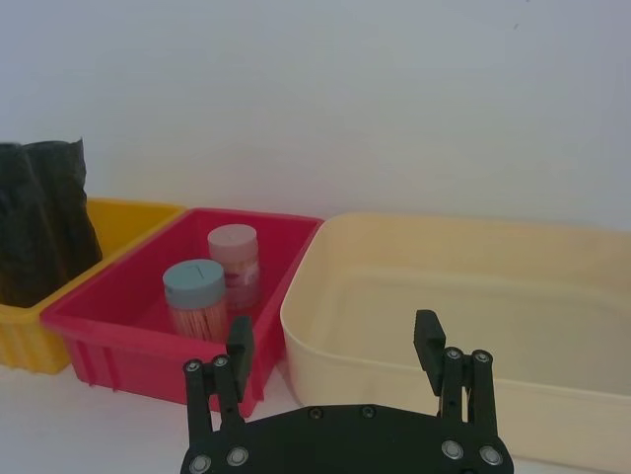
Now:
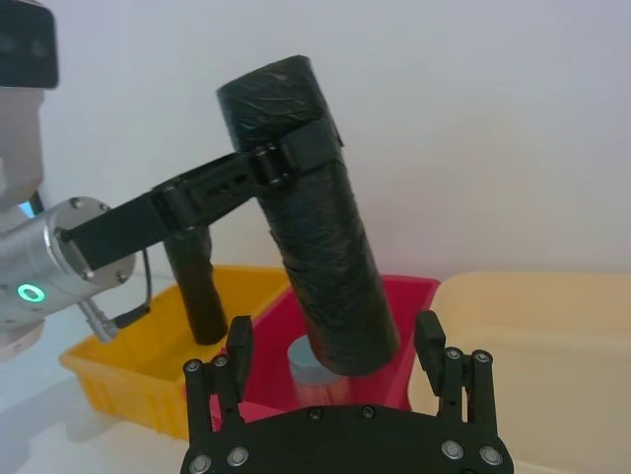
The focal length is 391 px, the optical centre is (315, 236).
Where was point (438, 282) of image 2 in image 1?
[322, 221]
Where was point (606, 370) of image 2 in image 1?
[454, 300]
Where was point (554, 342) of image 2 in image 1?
[417, 278]
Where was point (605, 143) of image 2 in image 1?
[474, 104]
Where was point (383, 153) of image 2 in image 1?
[278, 90]
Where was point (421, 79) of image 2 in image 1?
[320, 16]
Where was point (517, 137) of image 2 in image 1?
[403, 89]
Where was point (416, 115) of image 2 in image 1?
[313, 53]
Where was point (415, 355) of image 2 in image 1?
[291, 281]
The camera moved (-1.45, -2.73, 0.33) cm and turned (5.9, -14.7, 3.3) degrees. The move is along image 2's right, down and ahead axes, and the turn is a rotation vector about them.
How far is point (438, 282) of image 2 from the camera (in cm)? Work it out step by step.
In image 1: (322, 221)
Lens distortion: small
Corrected for the turn = (322, 221) rotated by (-5.9, 14.7, -3.3) degrees = (425, 258)
Parallax in y = 258 − 282 = -24 px
Pixels from centre = 258 − 236 = 22 px
Depth = (focal length × move down − pixels from centre × move ahead) / parallax = (391 × (-2.73) − 22 × 0.33) / (-24) = (-1067.43 − 7.26) / (-24) = -1074.69 / (-24) = 44.8 cm
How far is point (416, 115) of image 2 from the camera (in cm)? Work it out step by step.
In image 1: (313, 53)
Lens distortion: small
Corrected for the turn = (313, 53) rotated by (-5.9, 14.7, -3.3) degrees = (404, 93)
Parallax in y = 93 − 115 = -22 px
Pixels from centre = 93 − 236 = -143 px
Depth = (focal length × move down − pixels from centre × move ahead) / parallax = (391 × (-2.73) − (-143) × 0.33) / (-22) = (-1067.43 − (-47.19)) / (-22) = -1020.24 / (-22) = 46.4 cm
